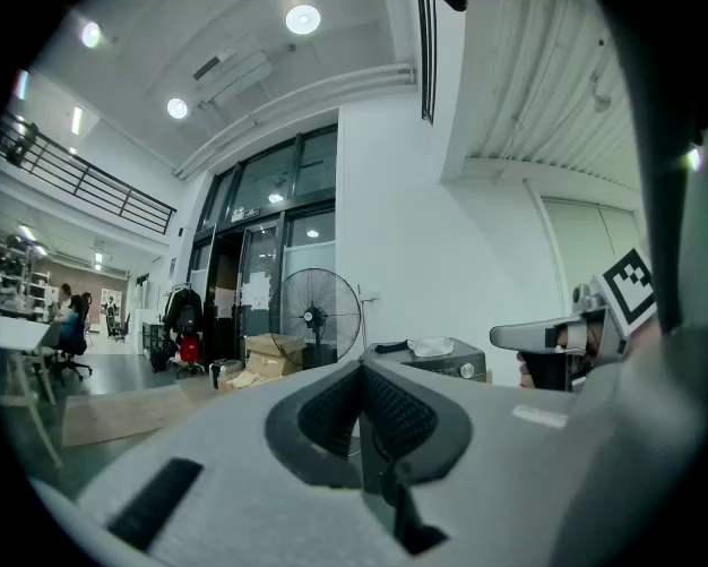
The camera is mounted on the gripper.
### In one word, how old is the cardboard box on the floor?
Unknown

### camera to the point at (258, 243) distance pls
Answer in feet. No need to be exact. Format: JSON
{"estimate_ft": 8}

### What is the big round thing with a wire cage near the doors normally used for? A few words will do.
Blowing air to cool people

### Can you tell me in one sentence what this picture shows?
A fisheye view from a gripper shows a white-walled, high-ceilinged workspace with a large fan, cardboard box, glass doors, an upper railing and people sitting in the background on the left.

